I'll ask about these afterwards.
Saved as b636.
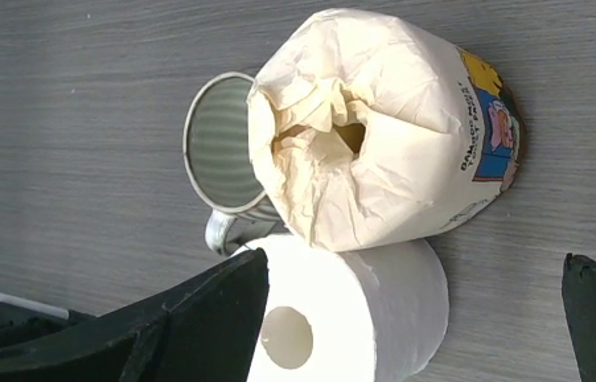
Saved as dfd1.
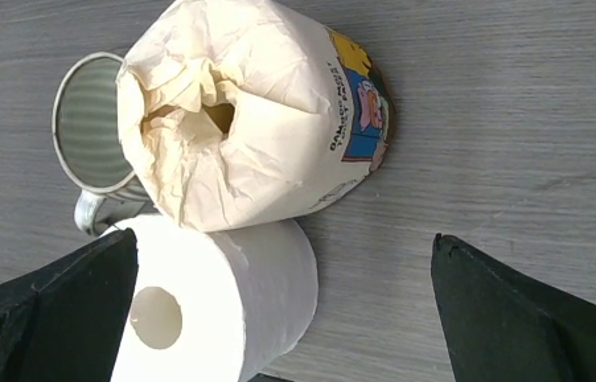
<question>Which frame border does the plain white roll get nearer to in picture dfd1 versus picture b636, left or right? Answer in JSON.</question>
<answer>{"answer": "left"}</answer>
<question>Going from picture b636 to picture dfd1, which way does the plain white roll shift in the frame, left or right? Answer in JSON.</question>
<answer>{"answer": "left"}</answer>
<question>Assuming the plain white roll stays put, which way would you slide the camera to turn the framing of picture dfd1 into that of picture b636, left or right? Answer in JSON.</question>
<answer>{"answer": "left"}</answer>
